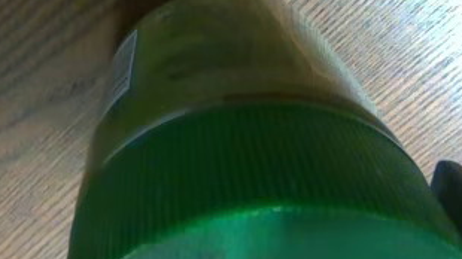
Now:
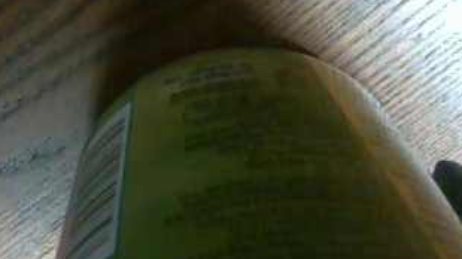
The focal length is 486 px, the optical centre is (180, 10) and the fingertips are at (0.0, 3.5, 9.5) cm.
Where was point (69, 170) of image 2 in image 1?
[99, 95]
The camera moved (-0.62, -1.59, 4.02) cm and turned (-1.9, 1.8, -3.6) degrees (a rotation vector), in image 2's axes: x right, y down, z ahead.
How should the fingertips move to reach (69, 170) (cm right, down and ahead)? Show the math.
Same point in image 1: (99, 95)
Lens distortion: small
Without the rotation = (99, 95) rotated by (1.9, -1.8, 3.6) degrees = (79, 73)
Parallax in y = 73 - 170 = -97 px
Pixels from centre = 73 - 10 = 63 px
Depth = (focal length × move down - pixels from centre × move ahead) / parallax = (486 × (-1.59) - 63 × 4.02) / (-97) = (-772.74 - 253.26) / (-97) = -1026 / (-97) = 10.6 cm
Right of the camera = (x - centre x) × depth / focal length = (69 - 180) × 10.6 / 486 = -2.4 cm
Down from the camera = (y - centre y) × depth / focal length = (170 - 10) × 10.6 / 486 = 3.5 cm
Offset = (right, down, depth) - fingertips = (-2.4, 3.5, 10.6) - (0.0, 3.5, 9.5) = (-2.4, 0.0, 1.1) cm
Is that point where the fingertips would close? maybe
